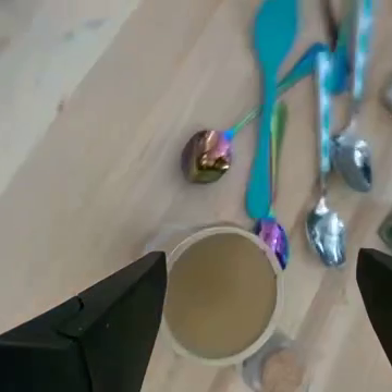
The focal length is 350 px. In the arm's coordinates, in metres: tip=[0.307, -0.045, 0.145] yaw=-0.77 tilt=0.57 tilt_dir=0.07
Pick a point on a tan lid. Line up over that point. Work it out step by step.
Tan lid: at (222, 293)
Going straight down, the gripper lands at: (218, 252)
Error right in the image ~ 0.002 m
Error up in the image ~ -0.016 m
Image right, in the arm's axes = (cos(yaw), sin(yaw)) = (cos(-0.77), sin(-0.77)) = (0.718, -0.696)
Image up, in the arm's axes = (-sin(yaw), cos(yaw)) = (0.696, 0.718)
Move = error right * image right + error up * image up = 0.002 * (0.718, -0.696) + (-0.016) * (0.696, 0.718) = (-0.010, -0.013) m
New position = tip + move = (0.307, -0.045) + (-0.010, -0.013) = (0.297, -0.058) m
Length of the move = sqrt((-0.010)**2 + (-0.013)**2) = 0.016 m
Lined up to begin with (within 0.02 m)? 0.016 < 0.02, so yes
